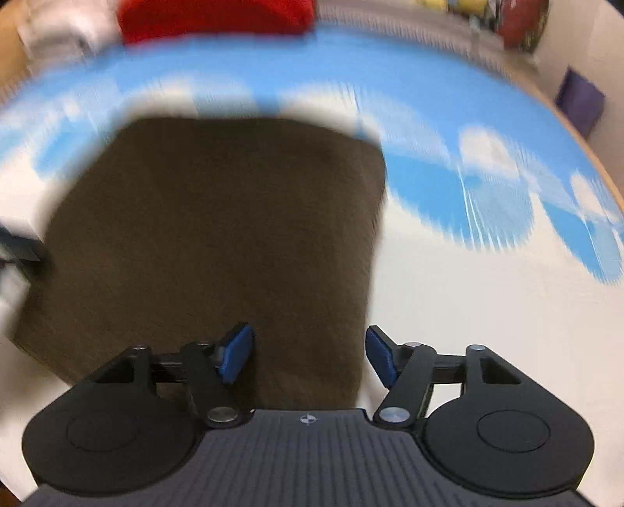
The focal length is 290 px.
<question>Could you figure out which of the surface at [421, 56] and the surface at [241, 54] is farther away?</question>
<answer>The surface at [421, 56] is the more distant one.</answer>
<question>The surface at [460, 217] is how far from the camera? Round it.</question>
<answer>It's roughly 32cm from the lens.</answer>
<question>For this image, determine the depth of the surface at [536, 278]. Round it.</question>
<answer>It's roughly 29cm from the lens.</answer>
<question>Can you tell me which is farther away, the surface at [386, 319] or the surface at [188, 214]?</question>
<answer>The surface at [386, 319] is further away.</answer>
